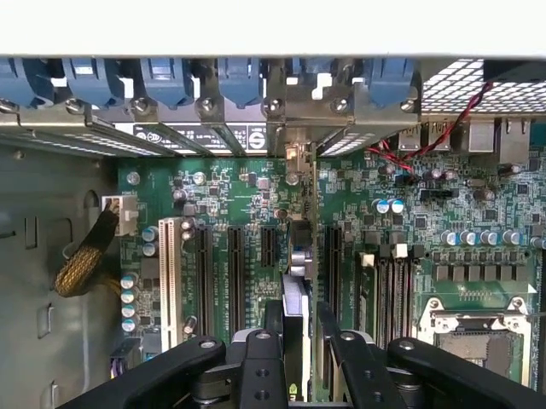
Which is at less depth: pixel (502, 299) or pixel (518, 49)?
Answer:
Pixel (518, 49)
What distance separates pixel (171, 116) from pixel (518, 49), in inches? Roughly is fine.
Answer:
3 in
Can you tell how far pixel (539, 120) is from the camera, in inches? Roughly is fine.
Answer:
7 in
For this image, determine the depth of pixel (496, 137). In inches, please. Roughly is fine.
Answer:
7 in
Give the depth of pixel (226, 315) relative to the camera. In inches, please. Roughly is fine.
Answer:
8 in
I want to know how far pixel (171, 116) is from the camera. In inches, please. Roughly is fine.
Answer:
4 in
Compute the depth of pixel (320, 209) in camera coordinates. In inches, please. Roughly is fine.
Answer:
8 in
